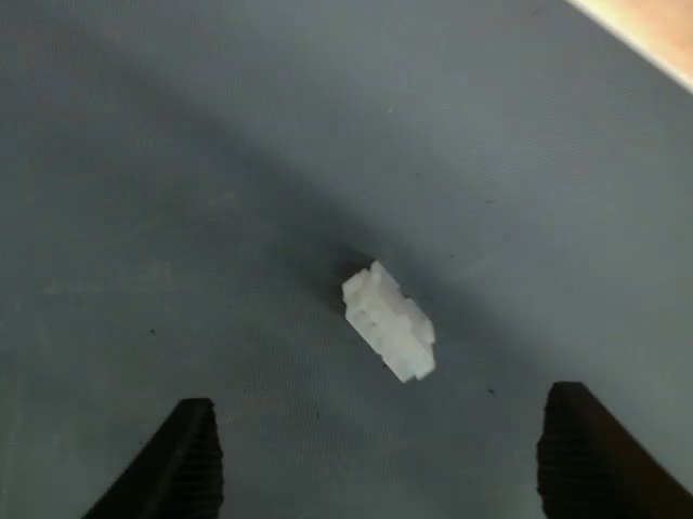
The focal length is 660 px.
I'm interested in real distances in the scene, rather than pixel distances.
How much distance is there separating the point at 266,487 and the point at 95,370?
2.18 inches

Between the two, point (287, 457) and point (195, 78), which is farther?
point (287, 457)

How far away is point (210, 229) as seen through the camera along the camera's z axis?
0.531 feet

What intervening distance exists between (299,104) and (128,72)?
0.039 metres

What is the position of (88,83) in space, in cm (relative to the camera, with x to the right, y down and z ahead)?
(-6.0, -4.1, 15.2)

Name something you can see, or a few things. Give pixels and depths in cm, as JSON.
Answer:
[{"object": "tiny white translucent plastic terminal", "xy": [390, 321], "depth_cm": 15.7}]

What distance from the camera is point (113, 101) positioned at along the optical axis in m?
0.153

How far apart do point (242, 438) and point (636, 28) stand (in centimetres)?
14.1

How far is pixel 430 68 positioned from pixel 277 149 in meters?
0.041

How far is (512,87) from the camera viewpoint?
156 millimetres

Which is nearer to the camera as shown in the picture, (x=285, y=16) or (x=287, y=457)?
(x=285, y=16)

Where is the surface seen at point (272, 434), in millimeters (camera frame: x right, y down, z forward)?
(-20, 47, 177)

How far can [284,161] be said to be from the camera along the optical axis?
0.158 metres

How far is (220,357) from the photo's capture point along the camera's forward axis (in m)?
0.171

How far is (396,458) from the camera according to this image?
0.590ft

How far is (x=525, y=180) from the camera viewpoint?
6.36 inches

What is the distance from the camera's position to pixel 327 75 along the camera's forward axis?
15.4 centimetres
